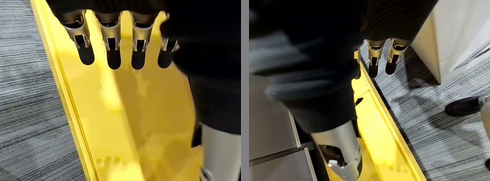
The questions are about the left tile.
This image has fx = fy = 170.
How far is the floor at 3,80 from me, looking through this camera? Tell me briefly.
Measured from the camera, the floor at 3,80 is 531 millimeters away.
depth of point 111,135
Tell me briefly.
The camera sees point 111,135 at a depth of 421 millimeters.
Quick check: how far is point 118,136 from the floor at 3,80? Tell me briefly.
The 3D distance between point 118,136 and the floor at 3,80 comes to 385 millimeters.
What margin of depth does point 35,64 have over point 118,136? Tell me briefly.
The front-to-back separation from point 118,136 back to point 35,64 is 153 millimeters.
